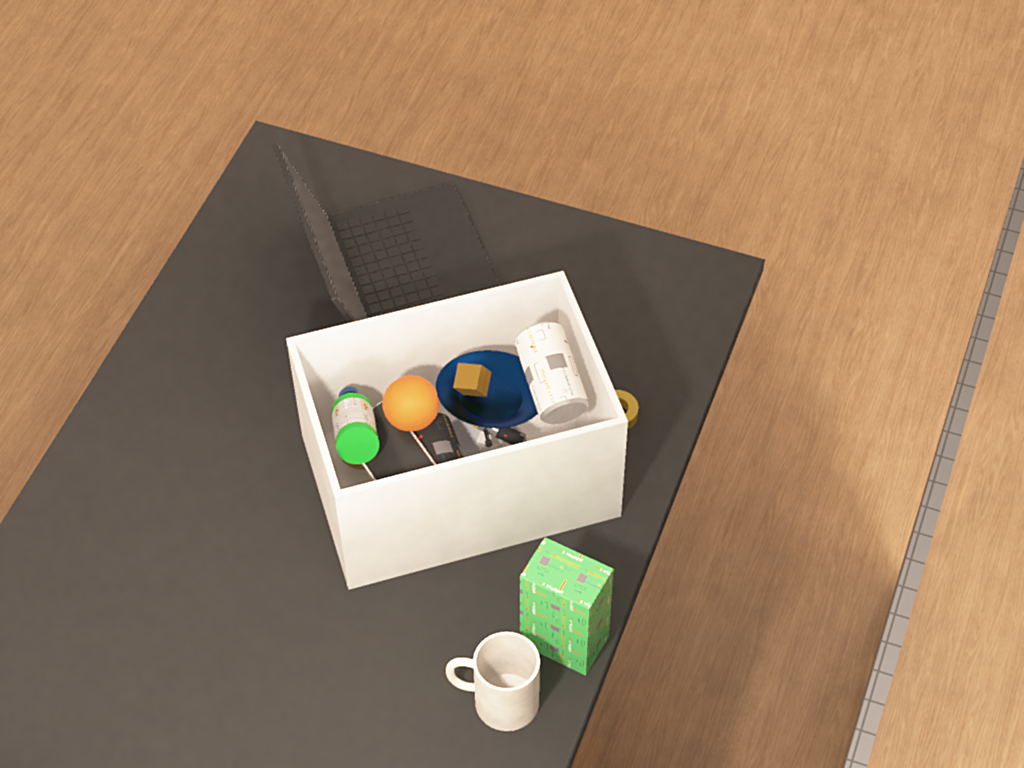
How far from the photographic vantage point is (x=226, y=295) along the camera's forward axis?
2.82 m

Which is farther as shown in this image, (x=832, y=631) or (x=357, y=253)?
(x=832, y=631)

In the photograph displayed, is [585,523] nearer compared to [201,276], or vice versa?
[585,523]

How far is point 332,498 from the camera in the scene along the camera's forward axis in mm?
2388

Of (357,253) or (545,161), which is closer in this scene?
(357,253)

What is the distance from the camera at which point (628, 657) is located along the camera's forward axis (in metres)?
3.34

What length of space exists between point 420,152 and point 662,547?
3.601ft

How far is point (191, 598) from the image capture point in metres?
2.51

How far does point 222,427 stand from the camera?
2.67m

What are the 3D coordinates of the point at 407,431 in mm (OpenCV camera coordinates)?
(-138, 63, 2522)

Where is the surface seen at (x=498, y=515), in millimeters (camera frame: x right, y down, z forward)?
(-18, 171, 2485)

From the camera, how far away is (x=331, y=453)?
2642mm

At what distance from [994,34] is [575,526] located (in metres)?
2.21

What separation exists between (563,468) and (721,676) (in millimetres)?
1002

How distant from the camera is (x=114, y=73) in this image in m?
4.22

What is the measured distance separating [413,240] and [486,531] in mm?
555

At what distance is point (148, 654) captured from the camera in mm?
2458
